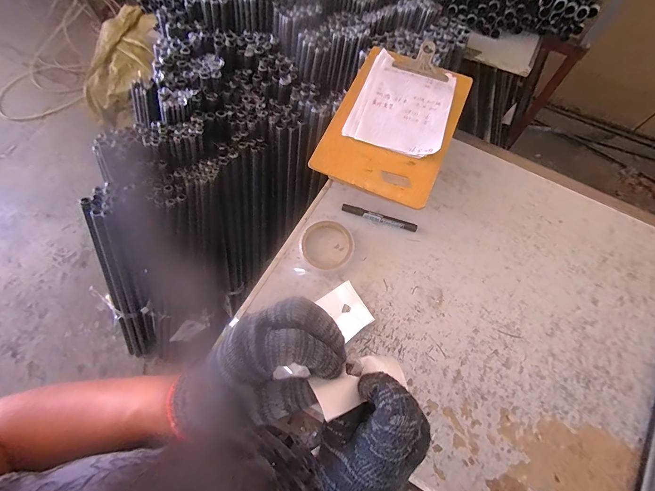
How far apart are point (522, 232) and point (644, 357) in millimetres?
259

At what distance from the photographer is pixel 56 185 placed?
161.3 cm

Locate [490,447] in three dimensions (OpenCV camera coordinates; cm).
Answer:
(23.7, 29.3, 45.7)

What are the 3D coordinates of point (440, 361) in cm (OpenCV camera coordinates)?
(18.0, 18.4, 49.9)

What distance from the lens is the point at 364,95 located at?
0.536 m

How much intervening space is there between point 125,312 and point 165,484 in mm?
883

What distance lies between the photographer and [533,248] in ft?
1.838

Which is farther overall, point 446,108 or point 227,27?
point 227,27

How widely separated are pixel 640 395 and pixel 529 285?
0.695 feet

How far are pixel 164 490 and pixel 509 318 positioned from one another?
0.517m

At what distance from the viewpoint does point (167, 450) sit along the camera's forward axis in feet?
0.751

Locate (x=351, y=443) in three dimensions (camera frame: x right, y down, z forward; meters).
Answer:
(0.017, 0.142, 0.227)

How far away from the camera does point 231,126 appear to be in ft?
2.495

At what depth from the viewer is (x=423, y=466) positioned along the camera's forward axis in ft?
1.476

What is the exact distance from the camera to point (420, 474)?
44.6cm

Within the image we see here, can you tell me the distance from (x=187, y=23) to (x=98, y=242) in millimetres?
617

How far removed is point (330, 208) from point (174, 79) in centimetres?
52.1

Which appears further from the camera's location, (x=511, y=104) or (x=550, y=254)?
(x=511, y=104)

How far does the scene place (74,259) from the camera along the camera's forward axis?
1.399 m

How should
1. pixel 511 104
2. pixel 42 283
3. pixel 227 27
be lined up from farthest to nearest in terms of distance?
pixel 42 283 → pixel 511 104 → pixel 227 27

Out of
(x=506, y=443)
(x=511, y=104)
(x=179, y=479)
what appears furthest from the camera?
(x=511, y=104)

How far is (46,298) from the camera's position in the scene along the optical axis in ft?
4.413

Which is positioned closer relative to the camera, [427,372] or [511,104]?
[427,372]
